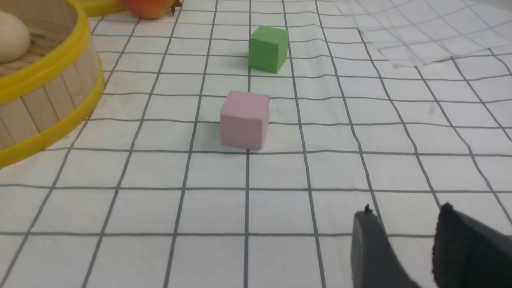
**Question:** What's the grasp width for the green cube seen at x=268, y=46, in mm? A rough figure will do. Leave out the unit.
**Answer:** 43

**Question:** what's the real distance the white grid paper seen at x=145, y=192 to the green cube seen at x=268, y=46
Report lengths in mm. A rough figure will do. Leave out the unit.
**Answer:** 199

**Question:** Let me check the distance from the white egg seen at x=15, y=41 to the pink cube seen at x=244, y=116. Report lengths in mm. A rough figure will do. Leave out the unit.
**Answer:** 249

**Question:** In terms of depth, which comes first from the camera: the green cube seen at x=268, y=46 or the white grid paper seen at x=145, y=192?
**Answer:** white grid paper

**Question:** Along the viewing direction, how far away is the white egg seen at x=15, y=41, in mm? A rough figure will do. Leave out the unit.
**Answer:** 352

